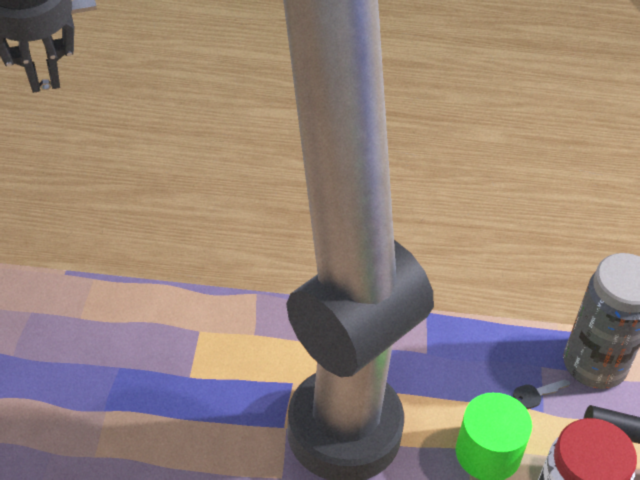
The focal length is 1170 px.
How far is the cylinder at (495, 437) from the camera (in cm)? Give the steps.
Real span ~ 5.4 cm
Opposite edges: (461, 426), (525, 447)
Span in pixels = sqrt((525 - 461)**2 + (447 - 426)**2) = 67 px
Distance from the camera = focal length * real span / span in pixels = 1170 * 5.4 / 67 = 94.3 cm
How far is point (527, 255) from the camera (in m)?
1.985
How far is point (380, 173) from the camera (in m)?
0.774
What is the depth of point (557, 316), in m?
1.903
